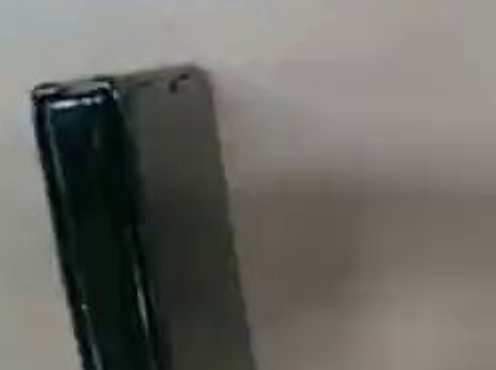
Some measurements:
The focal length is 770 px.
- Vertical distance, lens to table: 17cm
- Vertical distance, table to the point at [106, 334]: 8cm
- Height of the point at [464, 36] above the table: 0cm
